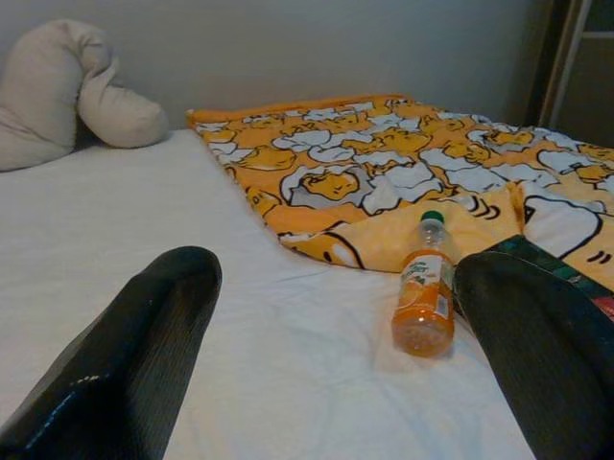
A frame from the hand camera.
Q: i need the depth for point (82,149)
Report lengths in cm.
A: ~94.9cm.
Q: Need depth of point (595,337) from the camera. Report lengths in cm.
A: ~6.2cm.
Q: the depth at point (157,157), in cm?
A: ~88.2cm.
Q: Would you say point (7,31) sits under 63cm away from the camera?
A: No.
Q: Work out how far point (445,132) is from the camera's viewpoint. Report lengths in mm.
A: ~952mm.
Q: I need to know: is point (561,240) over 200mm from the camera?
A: Yes.
